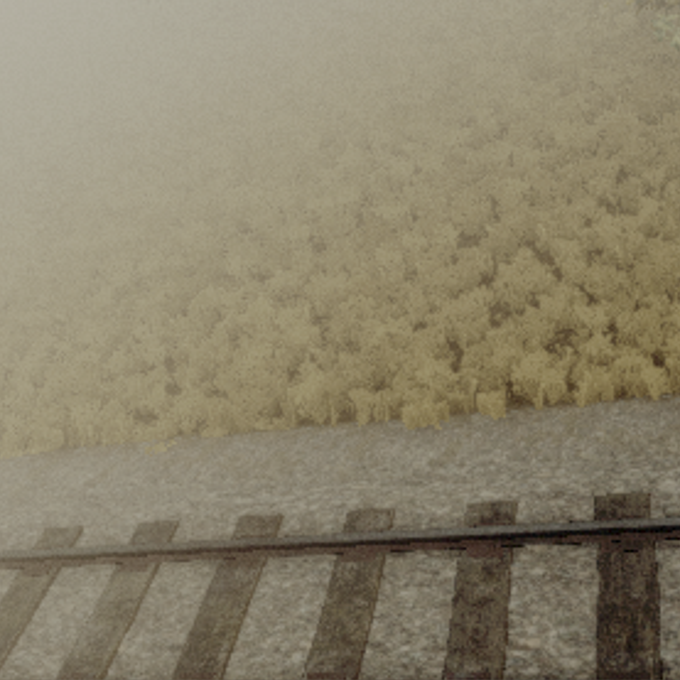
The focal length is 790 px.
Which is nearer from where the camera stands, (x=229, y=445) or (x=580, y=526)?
(x=580, y=526)

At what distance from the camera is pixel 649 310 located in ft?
32.5

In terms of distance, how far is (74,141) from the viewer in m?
24.8

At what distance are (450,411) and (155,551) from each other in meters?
3.95

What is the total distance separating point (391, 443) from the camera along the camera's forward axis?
10039 mm

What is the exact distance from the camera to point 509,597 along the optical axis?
25.1 ft

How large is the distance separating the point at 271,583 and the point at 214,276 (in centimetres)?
779

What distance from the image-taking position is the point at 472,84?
59.1 feet

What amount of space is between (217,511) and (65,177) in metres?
15.5

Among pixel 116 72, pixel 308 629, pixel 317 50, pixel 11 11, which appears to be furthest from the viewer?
pixel 11 11

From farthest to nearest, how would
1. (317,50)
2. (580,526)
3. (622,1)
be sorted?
(317,50)
(622,1)
(580,526)

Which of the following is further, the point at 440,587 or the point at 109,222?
the point at 109,222

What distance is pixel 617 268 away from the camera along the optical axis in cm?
1173

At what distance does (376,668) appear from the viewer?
770cm

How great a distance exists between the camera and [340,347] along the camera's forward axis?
12701 millimetres

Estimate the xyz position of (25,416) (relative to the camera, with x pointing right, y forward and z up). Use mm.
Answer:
(-4970, 14075, -1150)

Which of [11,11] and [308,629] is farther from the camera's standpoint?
[11,11]

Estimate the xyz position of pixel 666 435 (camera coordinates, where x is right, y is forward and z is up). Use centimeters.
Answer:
(367, 844, -107)

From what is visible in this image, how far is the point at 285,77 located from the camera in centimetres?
2340

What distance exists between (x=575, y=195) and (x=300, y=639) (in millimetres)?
8733

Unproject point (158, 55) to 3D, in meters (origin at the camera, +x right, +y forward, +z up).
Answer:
(-6.51, 29.64, 10.61)

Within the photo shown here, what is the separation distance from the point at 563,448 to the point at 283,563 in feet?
11.0

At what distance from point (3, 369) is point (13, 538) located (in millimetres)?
5620
